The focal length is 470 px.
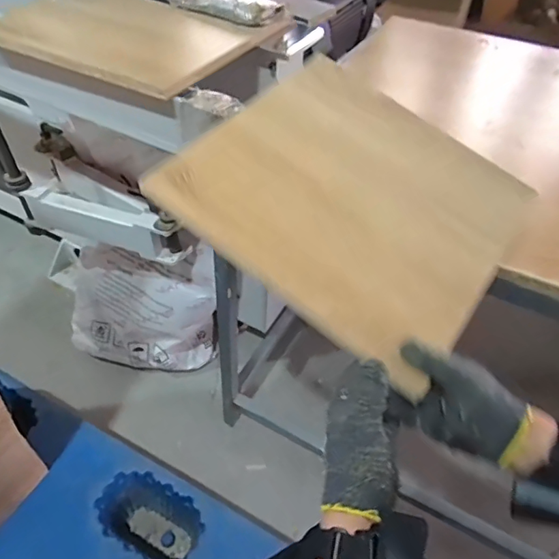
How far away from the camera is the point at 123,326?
4.075 feet

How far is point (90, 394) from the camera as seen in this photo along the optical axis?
58.40 inches

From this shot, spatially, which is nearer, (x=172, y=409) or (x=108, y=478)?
(x=108, y=478)

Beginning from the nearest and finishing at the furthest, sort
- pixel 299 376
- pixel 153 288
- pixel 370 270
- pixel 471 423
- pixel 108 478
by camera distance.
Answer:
pixel 471 423
pixel 370 270
pixel 108 478
pixel 153 288
pixel 299 376

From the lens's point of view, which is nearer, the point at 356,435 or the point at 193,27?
the point at 356,435

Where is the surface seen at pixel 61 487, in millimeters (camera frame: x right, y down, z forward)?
(-456, 435, 991)

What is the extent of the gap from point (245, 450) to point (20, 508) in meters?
0.501

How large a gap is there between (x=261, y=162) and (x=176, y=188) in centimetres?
11.4

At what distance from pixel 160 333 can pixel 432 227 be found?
857mm

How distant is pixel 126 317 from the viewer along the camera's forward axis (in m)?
1.235

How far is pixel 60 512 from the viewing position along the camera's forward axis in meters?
0.965

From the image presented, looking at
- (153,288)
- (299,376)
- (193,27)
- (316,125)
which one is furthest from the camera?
(299,376)

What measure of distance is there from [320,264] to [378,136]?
0.229m

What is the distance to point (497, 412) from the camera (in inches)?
17.07

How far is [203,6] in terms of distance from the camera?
83.1 cm

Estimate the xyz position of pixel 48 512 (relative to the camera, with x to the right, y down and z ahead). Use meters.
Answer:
(-0.471, 0.475, 0.965)

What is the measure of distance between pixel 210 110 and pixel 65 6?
0.395 metres

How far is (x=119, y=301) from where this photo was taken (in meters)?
1.244

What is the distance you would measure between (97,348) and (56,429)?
0.898 ft

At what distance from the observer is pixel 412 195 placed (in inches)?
22.74

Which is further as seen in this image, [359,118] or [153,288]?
[153,288]

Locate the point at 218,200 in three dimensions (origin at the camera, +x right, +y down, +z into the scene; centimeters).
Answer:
(-6.9, -9.0, 53.5)

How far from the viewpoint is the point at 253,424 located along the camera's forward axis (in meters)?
1.229
